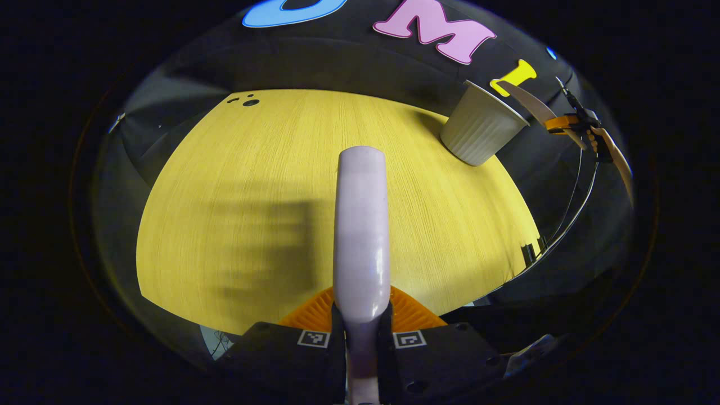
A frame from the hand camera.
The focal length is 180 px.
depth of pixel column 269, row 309 approximately 180 mm
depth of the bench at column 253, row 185 approximately 266 mm
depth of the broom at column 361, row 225 approximately 114 mm
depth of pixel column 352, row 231 approximately 112 mm
